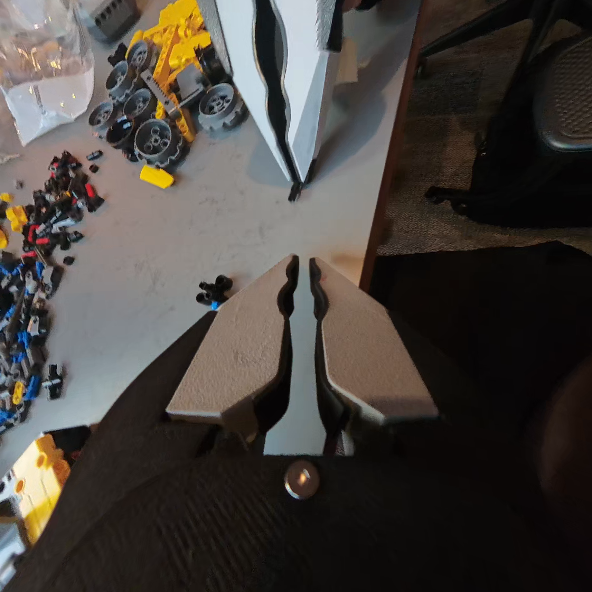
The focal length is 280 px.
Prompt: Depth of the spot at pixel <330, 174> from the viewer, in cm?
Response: Its depth is about 17.2 centimeters.

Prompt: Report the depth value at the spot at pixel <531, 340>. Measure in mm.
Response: That's 185 millimeters.

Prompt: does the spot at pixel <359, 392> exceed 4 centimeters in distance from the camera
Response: Yes.

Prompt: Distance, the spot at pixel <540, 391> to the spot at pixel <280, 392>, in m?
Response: About 0.195 meters apart.

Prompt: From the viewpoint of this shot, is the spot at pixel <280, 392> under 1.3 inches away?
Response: No.

